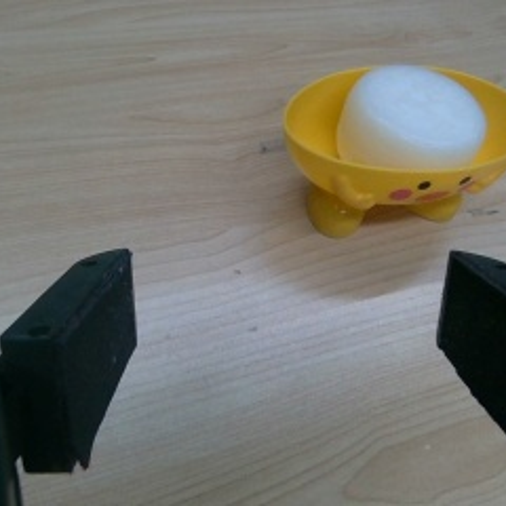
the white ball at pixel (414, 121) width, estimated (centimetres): 6
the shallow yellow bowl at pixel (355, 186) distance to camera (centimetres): 20
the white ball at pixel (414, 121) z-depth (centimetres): 20
